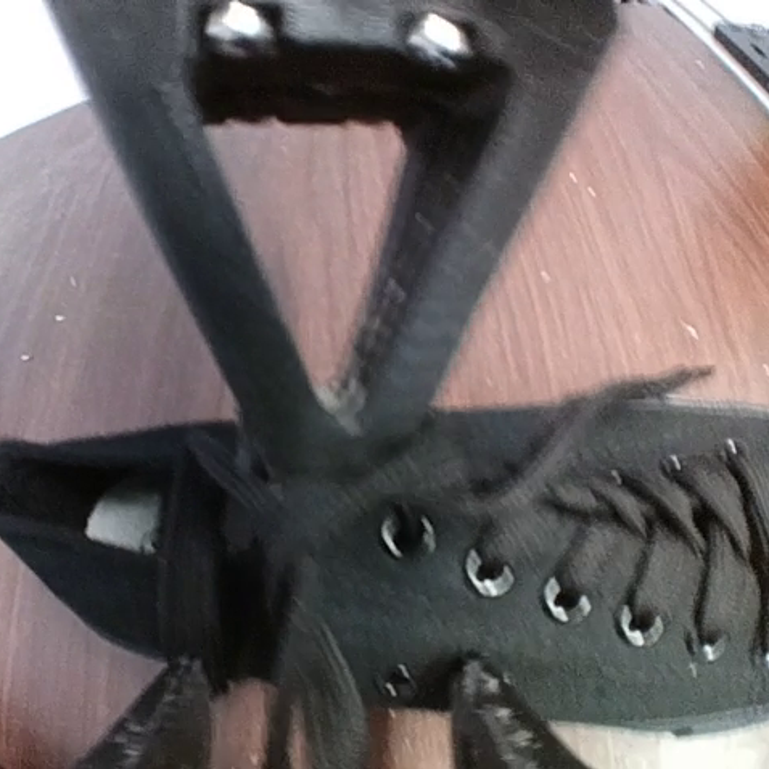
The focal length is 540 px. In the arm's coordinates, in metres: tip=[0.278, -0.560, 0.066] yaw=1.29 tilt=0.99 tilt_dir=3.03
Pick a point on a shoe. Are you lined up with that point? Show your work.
Shoe: pixel (607, 551)
Spot straight below the gripper: (377, 687)
Error right in the picture ≈ 0.055 m
Error up in the picture ≈ 0.020 m
Picture right, in the arm's axes = (cos(yaw), sin(yaw)) = (cos(1.29), sin(1.29)) = (0.277, 0.961)
Picture up, in the arm's axes = (-sin(yaw), cos(yaw)) = (-0.961, 0.277)
Move = error right × picture right + error up × picture up = 0.055 × (0.277, 0.961) + 0.020 × (-0.961, 0.277) = (-0.004, 0.058) m
Goal = tip + move = (0.278, -0.560) + (-0.004, 0.058) = (0.274, -0.502) m
Distance to move = √((-0.004)² + 0.058²) = 0.058 m
Lined up (within 0.02 m)? 0.058 ≥ 0.02, so no
